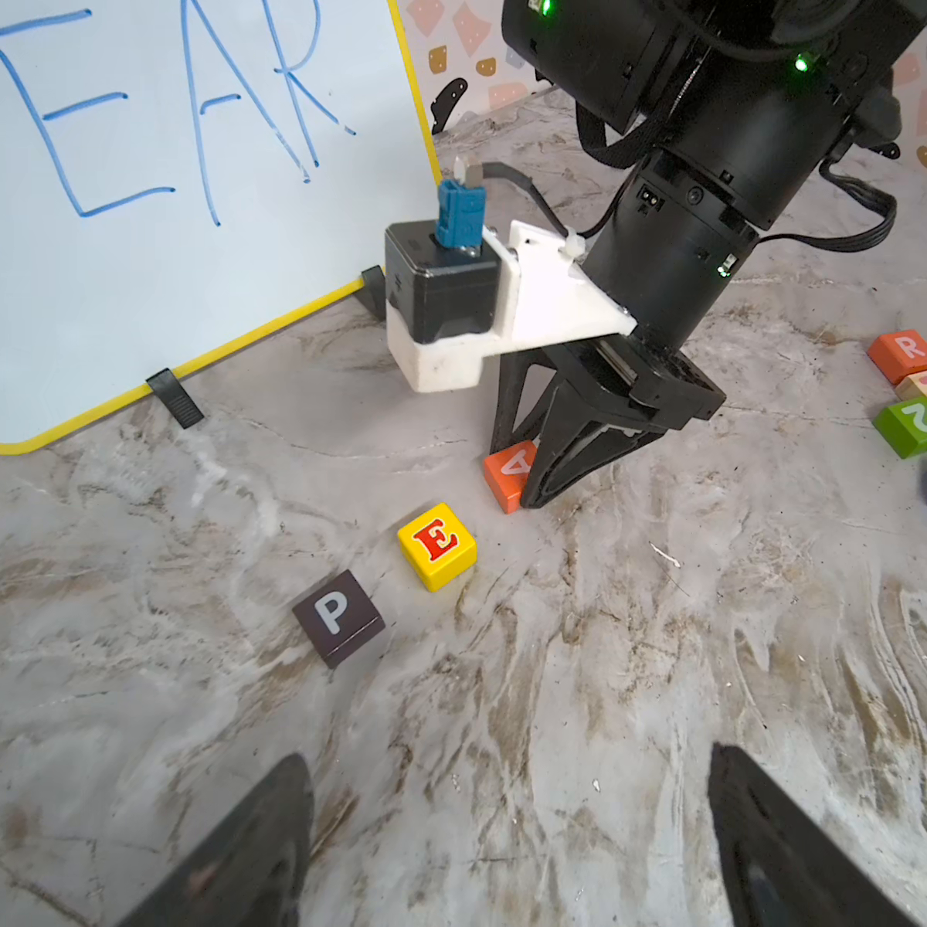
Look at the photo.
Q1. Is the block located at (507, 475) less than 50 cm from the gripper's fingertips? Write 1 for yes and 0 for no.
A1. 1

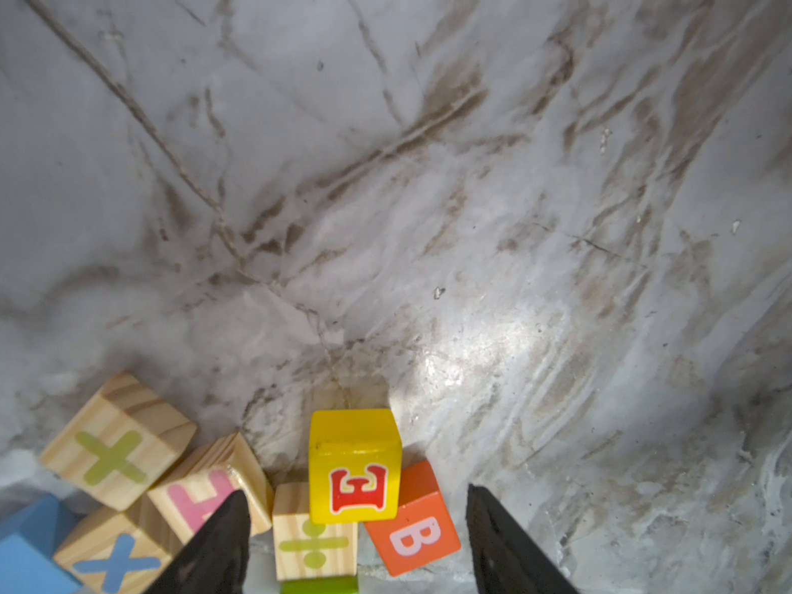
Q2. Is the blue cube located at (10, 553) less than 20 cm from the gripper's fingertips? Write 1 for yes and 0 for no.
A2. 1

